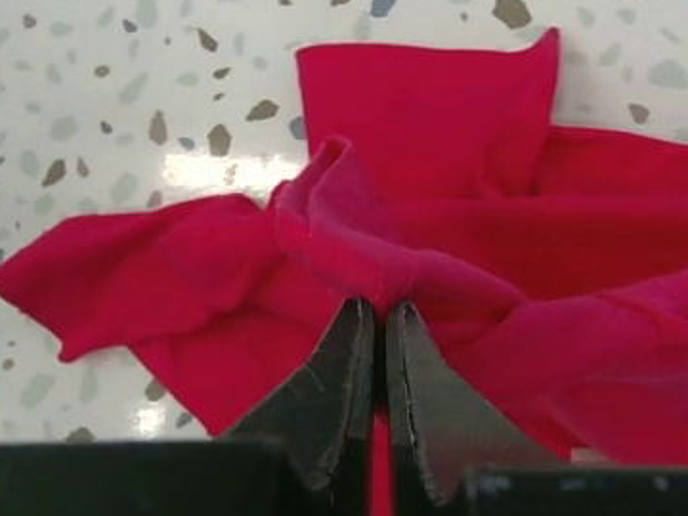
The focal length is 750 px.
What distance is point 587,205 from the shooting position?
1.135ft

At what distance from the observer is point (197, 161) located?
0.43 m

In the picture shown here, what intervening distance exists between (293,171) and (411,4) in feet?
0.36

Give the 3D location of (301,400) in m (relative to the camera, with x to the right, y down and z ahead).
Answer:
(-0.005, 0.017, 0.094)

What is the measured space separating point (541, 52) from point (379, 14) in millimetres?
94

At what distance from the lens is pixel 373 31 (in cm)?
40.7

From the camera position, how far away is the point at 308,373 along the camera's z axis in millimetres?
103

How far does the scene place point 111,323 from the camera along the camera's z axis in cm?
43.1

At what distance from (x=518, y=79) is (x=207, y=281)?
0.19 metres

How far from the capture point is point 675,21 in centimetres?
35.9

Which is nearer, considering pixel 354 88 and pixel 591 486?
pixel 591 486

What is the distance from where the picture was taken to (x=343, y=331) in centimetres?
12.3

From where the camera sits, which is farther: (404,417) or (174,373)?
(174,373)

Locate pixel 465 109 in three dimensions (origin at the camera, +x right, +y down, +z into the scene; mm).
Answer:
(60, -74, 369)

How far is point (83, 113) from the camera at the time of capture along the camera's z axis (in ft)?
1.51

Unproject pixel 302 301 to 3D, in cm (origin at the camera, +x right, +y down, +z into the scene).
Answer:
(-2.0, 2.1, 38.4)

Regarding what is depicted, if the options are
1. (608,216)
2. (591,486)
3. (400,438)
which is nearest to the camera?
(591,486)

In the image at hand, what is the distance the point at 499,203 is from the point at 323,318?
105 mm

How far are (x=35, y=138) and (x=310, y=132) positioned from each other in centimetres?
18.8

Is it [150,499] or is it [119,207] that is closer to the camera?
[150,499]

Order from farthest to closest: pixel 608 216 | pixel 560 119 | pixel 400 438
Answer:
pixel 560 119 > pixel 608 216 > pixel 400 438

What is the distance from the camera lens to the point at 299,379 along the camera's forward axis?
10.2 cm

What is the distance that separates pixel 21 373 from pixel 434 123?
289 mm
